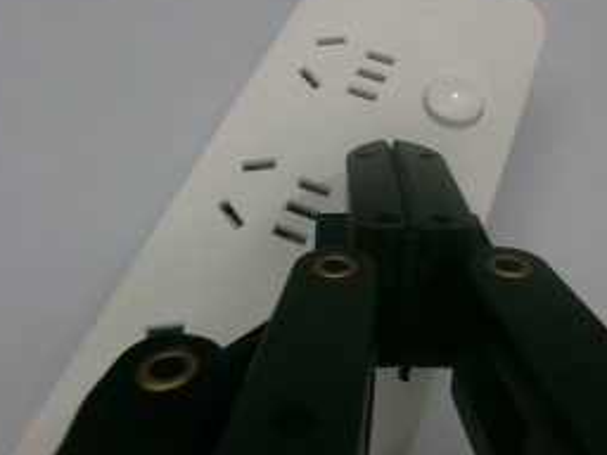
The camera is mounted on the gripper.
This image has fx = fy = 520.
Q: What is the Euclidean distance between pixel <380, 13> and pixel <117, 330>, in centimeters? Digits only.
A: 10.7
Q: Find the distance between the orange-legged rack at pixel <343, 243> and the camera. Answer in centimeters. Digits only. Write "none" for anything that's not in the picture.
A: none
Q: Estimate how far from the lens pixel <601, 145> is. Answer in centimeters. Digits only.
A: 15.5
